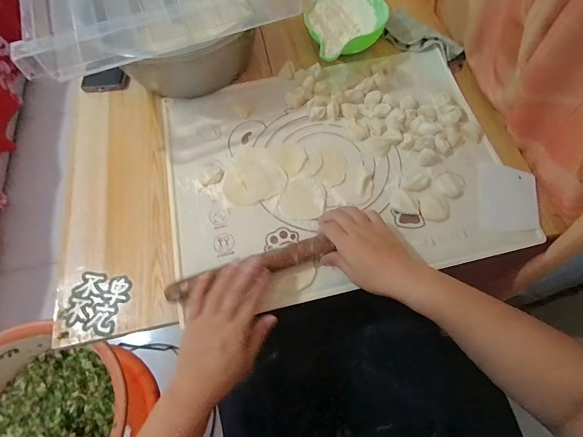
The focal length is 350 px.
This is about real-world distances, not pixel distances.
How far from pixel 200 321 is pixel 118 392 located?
9.98 inches

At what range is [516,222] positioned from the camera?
0.489m

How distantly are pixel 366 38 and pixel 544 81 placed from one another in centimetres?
28.8

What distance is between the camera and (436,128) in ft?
1.790

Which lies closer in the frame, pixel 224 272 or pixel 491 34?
pixel 224 272

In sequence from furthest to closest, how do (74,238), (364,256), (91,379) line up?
1. (91,379)
2. (74,238)
3. (364,256)

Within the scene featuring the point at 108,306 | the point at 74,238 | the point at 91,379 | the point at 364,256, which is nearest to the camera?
the point at 364,256

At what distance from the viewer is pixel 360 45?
597mm

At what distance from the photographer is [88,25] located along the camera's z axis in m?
0.524

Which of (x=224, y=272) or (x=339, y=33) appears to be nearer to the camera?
(x=224, y=272)

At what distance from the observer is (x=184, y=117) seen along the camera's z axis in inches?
23.73

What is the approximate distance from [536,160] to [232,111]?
48.3 centimetres

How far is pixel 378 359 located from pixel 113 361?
0.404 meters

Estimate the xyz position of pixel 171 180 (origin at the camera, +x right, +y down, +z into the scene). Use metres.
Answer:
(-0.183, -0.058, 0.544)

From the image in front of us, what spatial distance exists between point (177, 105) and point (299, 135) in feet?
0.731

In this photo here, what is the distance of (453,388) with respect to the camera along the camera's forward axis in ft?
1.409

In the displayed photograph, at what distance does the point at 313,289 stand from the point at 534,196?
354 millimetres

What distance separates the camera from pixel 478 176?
0.518m

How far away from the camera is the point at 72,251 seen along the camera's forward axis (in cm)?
50.4

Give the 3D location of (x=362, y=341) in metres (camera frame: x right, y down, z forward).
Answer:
(0.104, 0.180, 0.508)

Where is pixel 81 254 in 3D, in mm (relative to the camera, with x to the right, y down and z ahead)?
(-293, 50, 502)

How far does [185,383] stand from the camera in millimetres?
369

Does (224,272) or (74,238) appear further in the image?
(74,238)
